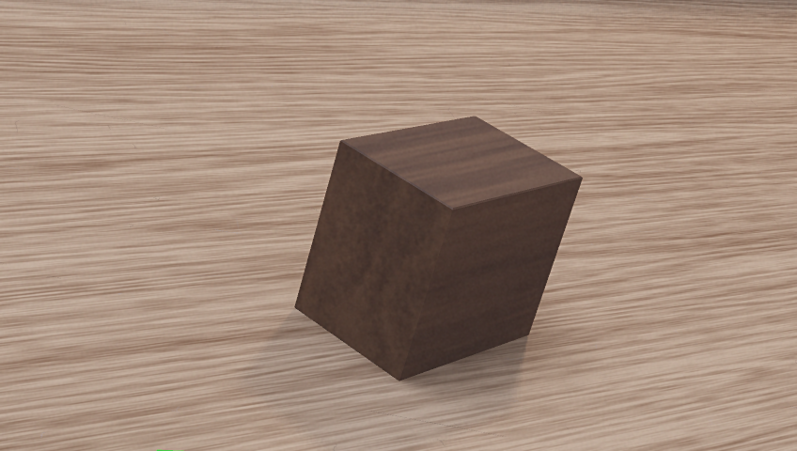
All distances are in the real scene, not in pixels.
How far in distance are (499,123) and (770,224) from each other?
0.14 m

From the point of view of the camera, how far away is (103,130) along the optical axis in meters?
0.71

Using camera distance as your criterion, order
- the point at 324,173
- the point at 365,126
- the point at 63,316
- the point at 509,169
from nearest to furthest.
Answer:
the point at 63,316 → the point at 509,169 → the point at 324,173 → the point at 365,126

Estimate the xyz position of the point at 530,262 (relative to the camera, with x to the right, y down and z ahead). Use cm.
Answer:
(4.9, 1.4, 61.9)

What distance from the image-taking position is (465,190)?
1.894 feet

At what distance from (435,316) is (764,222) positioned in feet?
0.96

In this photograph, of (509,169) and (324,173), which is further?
(324,173)

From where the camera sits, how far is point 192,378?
1.821 feet

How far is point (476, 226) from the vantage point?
0.58 m

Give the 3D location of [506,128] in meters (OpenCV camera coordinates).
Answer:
(0.054, -0.049, 0.845)

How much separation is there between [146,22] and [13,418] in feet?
1.22

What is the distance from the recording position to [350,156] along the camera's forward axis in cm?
58.7

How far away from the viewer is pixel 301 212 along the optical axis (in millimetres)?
692

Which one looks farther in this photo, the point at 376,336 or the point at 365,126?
the point at 365,126

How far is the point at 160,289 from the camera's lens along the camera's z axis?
0.60 metres

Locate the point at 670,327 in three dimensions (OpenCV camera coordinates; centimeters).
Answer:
(11.1, 4.2, 68.8)

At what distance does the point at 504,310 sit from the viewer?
2.040 ft

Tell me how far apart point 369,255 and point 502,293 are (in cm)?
5.7

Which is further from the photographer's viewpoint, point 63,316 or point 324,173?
point 324,173

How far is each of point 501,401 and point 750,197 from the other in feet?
0.98

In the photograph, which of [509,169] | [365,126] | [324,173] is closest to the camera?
[509,169]

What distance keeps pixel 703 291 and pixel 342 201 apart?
20.7 cm

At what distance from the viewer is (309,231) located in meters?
0.68
